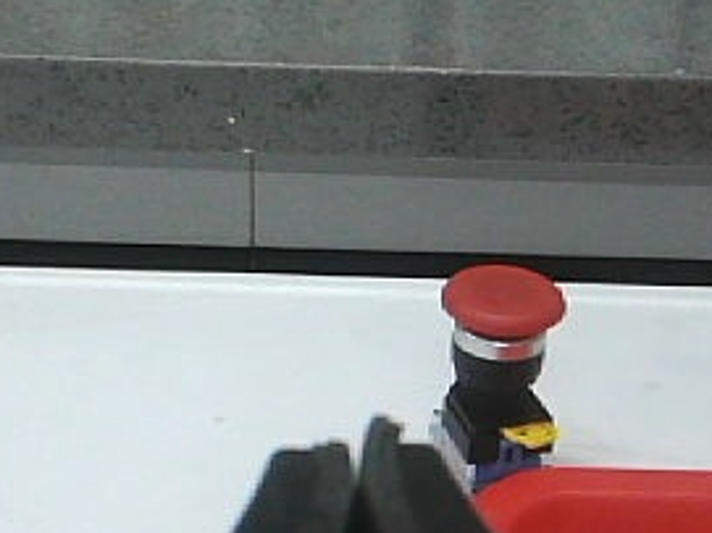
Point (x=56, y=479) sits 43.1 cm from the camera.
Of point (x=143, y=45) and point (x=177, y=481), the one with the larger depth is point (x=143, y=45).
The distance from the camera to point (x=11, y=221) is 57.0 cm.
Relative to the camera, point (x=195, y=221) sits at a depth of 56.9 cm.
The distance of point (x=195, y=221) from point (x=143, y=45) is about 8.1 cm.
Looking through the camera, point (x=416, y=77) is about 52.4 cm away.
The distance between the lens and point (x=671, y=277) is 58.0 cm.
